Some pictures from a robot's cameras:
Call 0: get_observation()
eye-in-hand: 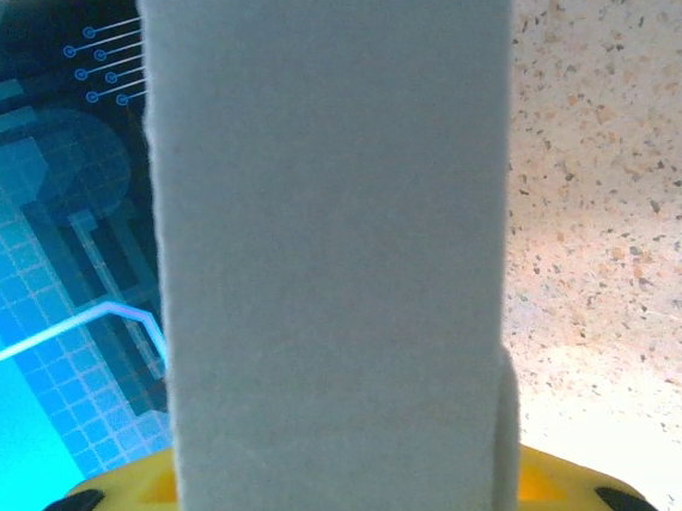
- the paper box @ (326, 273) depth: 0.052 metres
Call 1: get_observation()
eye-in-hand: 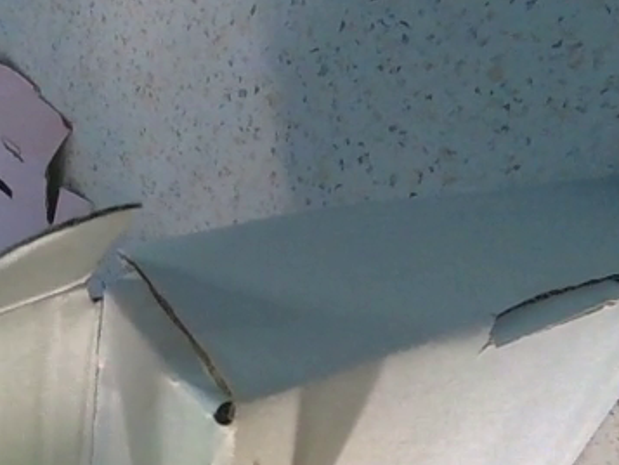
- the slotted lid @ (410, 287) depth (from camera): 0.100 metres
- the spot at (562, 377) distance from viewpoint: 0.130 metres
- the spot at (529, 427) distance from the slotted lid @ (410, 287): 0.053 metres
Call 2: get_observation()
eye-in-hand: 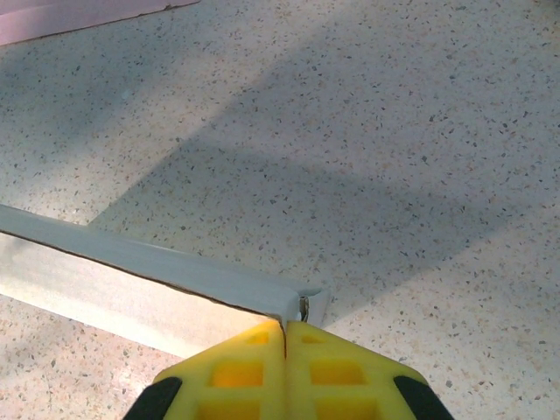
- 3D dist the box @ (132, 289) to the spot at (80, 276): 0.021 metres
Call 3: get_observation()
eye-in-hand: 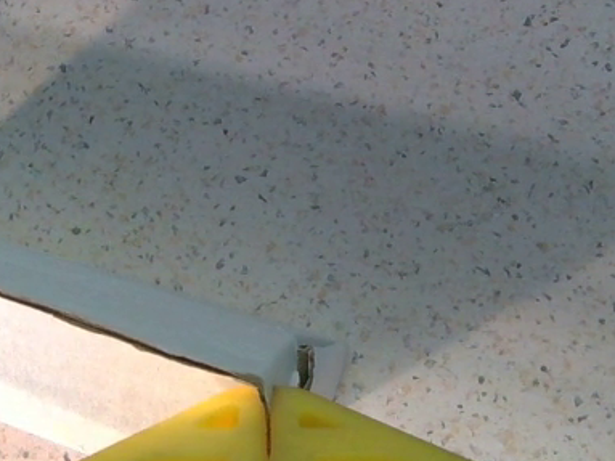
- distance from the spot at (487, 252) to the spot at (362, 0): 0.114 metres
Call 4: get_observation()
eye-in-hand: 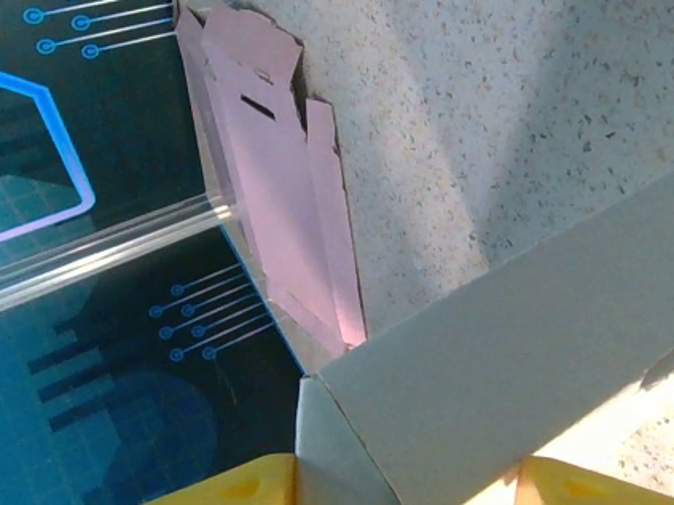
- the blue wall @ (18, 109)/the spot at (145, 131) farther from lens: The spot at (145, 131)
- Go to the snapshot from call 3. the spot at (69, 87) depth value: 0.264 metres
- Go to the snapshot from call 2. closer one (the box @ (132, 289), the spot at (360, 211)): The box @ (132, 289)
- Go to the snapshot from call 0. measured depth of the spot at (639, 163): 0.118 metres
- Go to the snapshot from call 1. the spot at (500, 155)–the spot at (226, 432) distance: 0.137 metres
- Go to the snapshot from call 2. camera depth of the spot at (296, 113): 0.265 metres
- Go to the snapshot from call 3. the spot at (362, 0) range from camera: 0.257 metres
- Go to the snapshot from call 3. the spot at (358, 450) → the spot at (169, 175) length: 0.194 metres
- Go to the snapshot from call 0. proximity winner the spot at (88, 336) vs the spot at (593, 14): The spot at (593, 14)
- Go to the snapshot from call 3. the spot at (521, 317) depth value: 0.227 metres
